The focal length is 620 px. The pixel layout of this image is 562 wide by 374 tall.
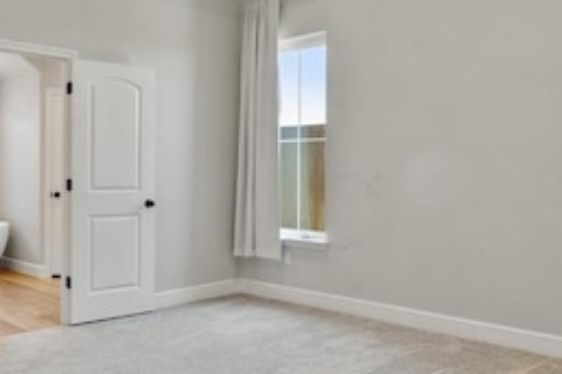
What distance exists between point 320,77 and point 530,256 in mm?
2272

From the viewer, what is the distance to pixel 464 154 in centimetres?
434

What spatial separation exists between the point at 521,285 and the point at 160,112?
10.3 ft

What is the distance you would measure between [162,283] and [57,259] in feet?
6.99

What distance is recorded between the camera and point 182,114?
5.45m

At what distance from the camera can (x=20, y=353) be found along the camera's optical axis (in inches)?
156

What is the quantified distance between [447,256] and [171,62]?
2.81 meters

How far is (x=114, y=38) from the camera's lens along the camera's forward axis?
4.93m

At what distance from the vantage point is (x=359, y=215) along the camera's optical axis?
195 inches

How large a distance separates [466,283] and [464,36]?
172cm

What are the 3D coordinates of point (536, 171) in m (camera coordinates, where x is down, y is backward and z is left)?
(-0.10, -4.01, -1.62)

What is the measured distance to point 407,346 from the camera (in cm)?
415

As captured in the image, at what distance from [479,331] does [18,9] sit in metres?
3.92

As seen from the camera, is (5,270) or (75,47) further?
(5,270)

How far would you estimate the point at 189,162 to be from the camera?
18.1ft

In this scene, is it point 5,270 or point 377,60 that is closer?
point 377,60

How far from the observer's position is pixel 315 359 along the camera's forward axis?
3.87 meters

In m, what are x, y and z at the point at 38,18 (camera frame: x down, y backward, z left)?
(-1.23, -4.42, 1.78)

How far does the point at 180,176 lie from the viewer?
5447 mm

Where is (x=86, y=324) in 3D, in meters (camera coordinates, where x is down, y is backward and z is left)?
(1.04, -4.66, 1.48)
